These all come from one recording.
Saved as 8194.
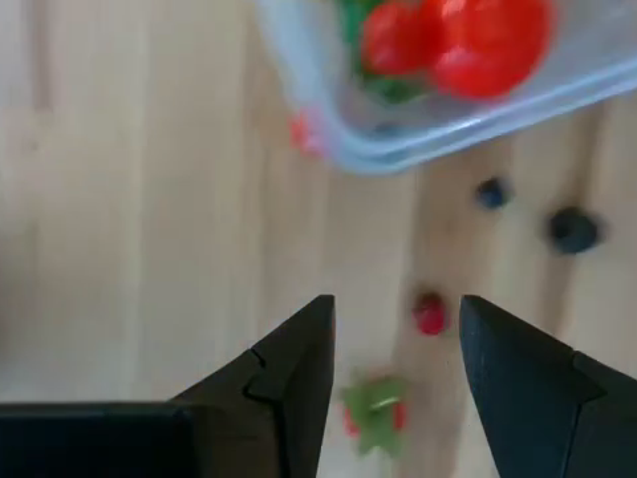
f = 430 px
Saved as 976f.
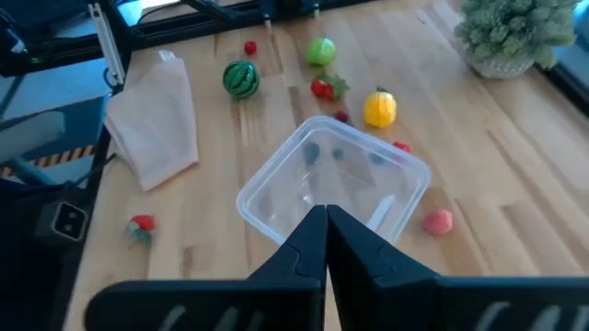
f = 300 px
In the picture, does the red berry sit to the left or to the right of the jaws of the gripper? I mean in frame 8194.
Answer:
right
